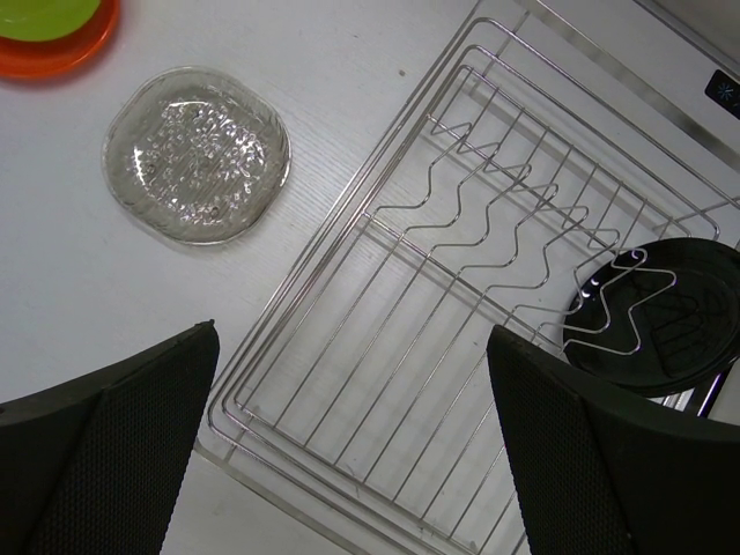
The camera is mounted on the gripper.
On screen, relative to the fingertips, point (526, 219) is higher.
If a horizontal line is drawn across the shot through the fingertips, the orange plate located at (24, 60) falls above it.
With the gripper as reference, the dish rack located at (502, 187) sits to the right.
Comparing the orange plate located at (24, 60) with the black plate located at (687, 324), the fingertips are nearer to the black plate.
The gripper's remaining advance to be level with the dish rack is 0.268 m.
